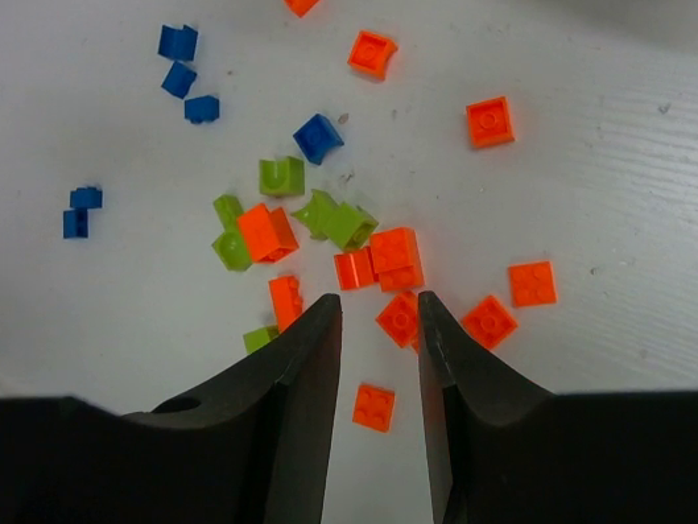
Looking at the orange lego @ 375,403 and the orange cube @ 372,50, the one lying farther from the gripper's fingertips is the orange cube.
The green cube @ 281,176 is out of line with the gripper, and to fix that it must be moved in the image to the right.
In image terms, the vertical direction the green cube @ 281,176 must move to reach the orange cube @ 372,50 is up.
